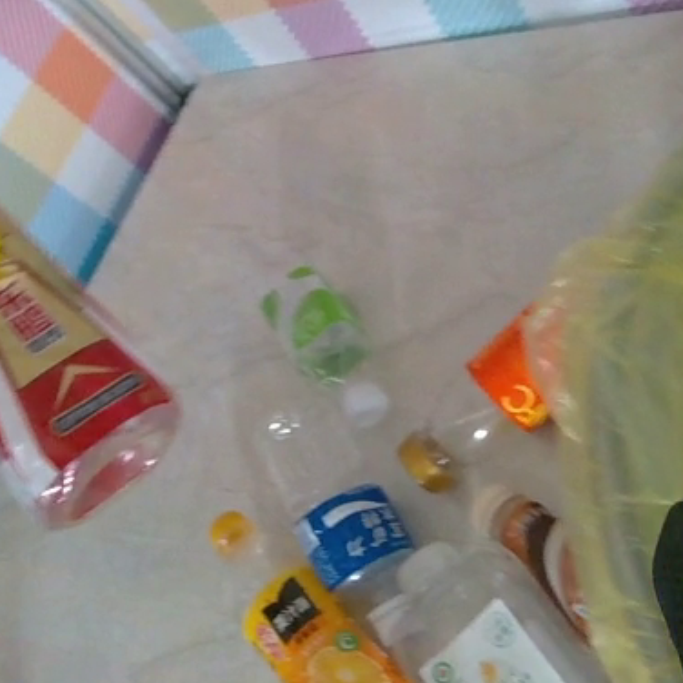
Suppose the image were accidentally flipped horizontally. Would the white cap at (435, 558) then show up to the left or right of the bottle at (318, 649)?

left

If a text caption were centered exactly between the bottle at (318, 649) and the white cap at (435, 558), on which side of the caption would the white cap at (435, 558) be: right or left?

right

